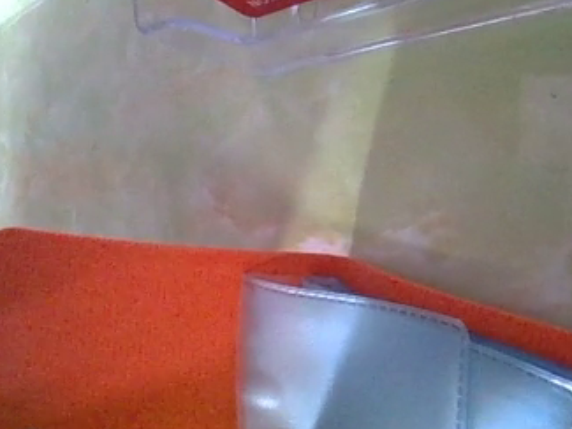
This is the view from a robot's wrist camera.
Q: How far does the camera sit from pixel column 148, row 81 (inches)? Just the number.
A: 7.8
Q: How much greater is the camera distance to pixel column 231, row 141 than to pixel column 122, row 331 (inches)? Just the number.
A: 0.9
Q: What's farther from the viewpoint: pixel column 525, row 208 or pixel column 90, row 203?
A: pixel column 90, row 203
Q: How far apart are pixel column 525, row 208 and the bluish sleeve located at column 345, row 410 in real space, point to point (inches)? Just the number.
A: 2.0
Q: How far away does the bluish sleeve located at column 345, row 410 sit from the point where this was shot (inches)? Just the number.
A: 5.0
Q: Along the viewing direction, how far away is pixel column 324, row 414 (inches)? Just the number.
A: 5.2
